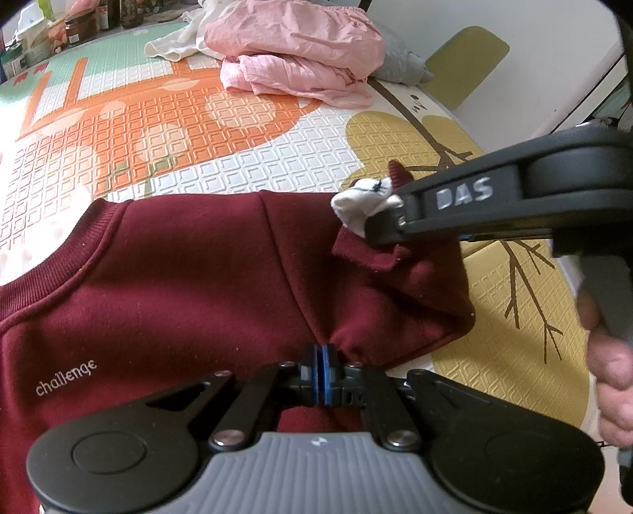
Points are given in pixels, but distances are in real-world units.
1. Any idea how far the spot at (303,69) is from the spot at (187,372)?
Close to 28.5 cm.
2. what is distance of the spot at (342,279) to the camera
Around 16.1 cm.
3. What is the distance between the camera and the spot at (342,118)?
Somewhere near 26.3 cm.
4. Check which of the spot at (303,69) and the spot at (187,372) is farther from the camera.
Farther: the spot at (303,69)
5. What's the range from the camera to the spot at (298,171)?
Maybe 21.7 cm.
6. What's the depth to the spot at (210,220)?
Approximately 14.5 cm.
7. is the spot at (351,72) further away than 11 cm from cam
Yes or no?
Yes
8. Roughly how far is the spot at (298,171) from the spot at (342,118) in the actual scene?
About 9.8 cm, straight-line.
